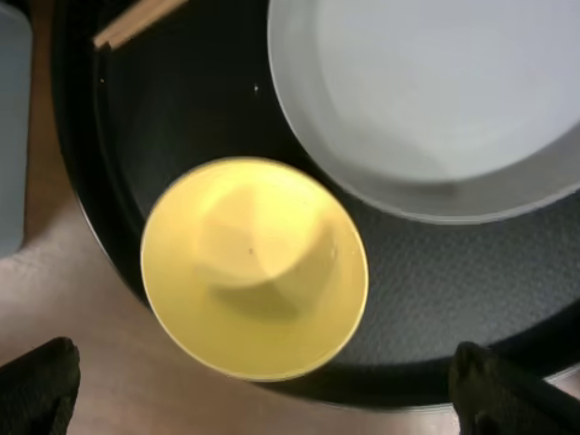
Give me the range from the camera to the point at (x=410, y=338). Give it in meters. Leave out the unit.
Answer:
0.250
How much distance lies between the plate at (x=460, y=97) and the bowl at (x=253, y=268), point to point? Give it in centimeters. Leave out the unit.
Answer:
15.4
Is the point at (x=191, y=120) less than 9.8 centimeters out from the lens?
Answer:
No.
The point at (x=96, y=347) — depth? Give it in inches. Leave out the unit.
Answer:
11.3
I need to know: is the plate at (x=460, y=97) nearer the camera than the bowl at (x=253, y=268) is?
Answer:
Yes.
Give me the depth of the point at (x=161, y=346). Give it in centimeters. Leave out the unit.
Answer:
27.9
